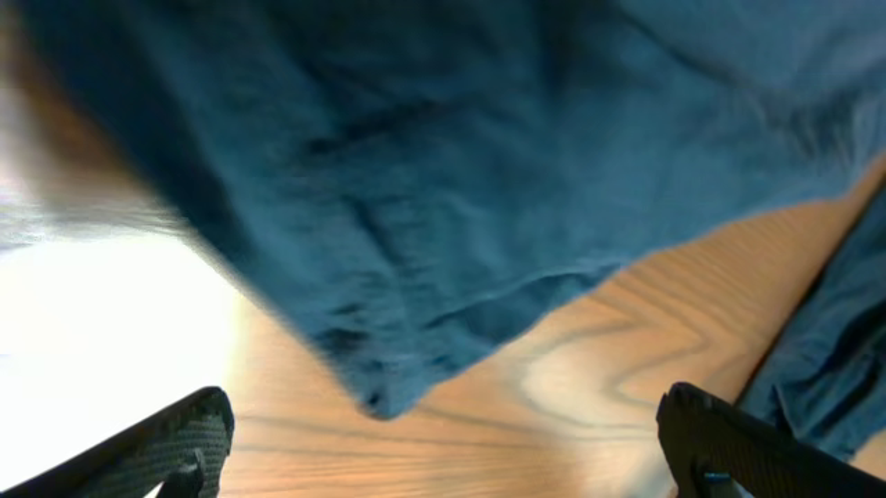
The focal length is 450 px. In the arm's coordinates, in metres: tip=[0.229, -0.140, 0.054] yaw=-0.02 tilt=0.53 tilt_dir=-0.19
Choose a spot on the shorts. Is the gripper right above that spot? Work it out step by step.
Shorts: at (417, 235)
Where the gripper would land: (341, 264)
Offset right in the picture ≈ 0.027 m
Offset up in the picture ≈ 0.003 m
Picture right, in the arm's axes = (cos(yaw), sin(yaw)) = (cos(-0.02), sin(-0.02)) = (1.000, -0.020)
Picture up, in the arm's axes = (-sin(yaw), cos(yaw)) = (0.020, 1.000)
Move = offset right · picture right + offset up · picture up = 0.027 · (1.000, -0.020) + 0.003 · (0.020, 1.000) = (0.027, 0.002) m
Goal = tip + move = (0.229, -0.140) + (0.027, 0.002) = (0.256, -0.138) m
Distance to move = √(0.027² + 0.002²) = 0.027 m
Lined up (within 0.02 m)? 0.027 ≥ 0.02, so no
